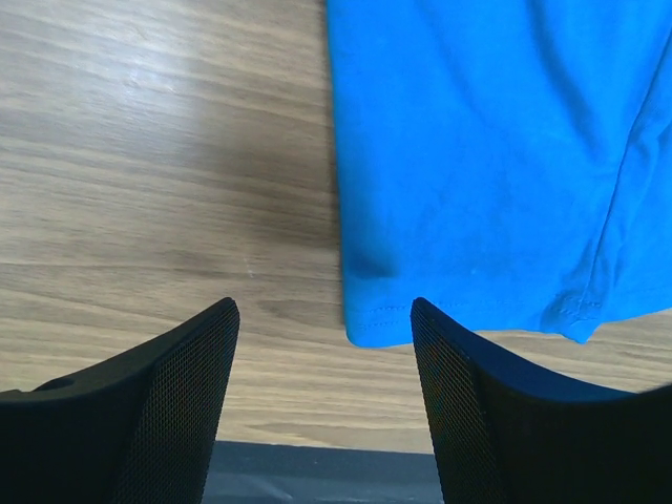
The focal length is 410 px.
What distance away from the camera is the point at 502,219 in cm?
15.5

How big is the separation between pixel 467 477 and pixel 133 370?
0.071 m

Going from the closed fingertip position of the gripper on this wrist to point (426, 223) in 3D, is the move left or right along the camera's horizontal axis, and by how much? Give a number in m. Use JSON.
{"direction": "right", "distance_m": 0.039}

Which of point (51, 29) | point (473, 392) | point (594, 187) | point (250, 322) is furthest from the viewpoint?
point (250, 322)

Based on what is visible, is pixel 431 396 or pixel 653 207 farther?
pixel 653 207

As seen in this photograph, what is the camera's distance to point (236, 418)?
0.221 meters

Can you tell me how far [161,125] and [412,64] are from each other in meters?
0.077

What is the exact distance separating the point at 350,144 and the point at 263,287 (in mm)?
68

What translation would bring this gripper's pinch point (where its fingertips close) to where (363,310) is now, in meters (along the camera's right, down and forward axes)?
(0.016, 0.006, 0.024)

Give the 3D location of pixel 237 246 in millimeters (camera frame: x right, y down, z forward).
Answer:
(-38, -4, 153)

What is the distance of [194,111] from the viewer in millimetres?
122

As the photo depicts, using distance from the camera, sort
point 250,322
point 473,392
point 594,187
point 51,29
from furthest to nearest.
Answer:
point 250,322 > point 594,187 > point 51,29 > point 473,392

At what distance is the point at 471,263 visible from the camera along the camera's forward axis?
0.548 ft

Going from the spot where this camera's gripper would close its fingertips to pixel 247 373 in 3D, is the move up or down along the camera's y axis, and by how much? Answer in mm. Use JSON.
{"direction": "down", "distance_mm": 40}

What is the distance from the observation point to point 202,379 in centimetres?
10.8

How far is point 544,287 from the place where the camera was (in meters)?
0.179

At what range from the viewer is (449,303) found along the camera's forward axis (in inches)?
7.08

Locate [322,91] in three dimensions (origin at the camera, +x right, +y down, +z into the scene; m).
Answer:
(-0.005, -0.049, 0.122)

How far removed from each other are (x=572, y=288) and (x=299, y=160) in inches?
5.21

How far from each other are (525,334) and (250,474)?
190mm

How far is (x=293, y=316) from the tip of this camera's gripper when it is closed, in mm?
33

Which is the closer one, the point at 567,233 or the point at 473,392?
the point at 473,392

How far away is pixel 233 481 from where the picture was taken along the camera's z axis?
10.45 inches

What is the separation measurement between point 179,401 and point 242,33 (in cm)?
9.6

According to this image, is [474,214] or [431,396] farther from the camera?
[474,214]

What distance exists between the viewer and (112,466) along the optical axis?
0.067 metres

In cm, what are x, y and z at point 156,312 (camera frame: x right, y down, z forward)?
(-7.6, 2.3, 17.0)
